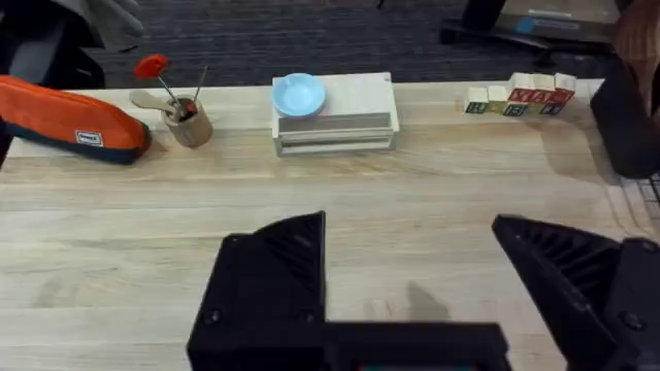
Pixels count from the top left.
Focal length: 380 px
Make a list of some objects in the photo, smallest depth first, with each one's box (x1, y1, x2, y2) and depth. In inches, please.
black container: [591, 59, 660, 178], 19.6 in
wooden spoon: [129, 90, 177, 115], 20.7 in
red spoon: [134, 54, 185, 116], 20.8 in
orange pencil case: [0, 75, 151, 164], 21.4 in
light blue bowl: [272, 73, 326, 119], 22.0 in
white wooden box: [272, 72, 399, 156], 22.1 in
wooden alphabet block: [507, 72, 535, 103], 22.4 in
wooden alphabet block: [549, 73, 576, 104], 22.4 in
wooden cup: [161, 95, 212, 148], 22.5 in
wooden alphabet block: [464, 88, 489, 114], 23.6 in
wooden alphabet block: [488, 86, 508, 114], 23.6 in
wooden alphabet block: [539, 103, 565, 115], 23.8 in
wooden alphabet block: [526, 102, 548, 114], 23.8 in
wooden alphabet block: [503, 102, 528, 116], 23.9 in

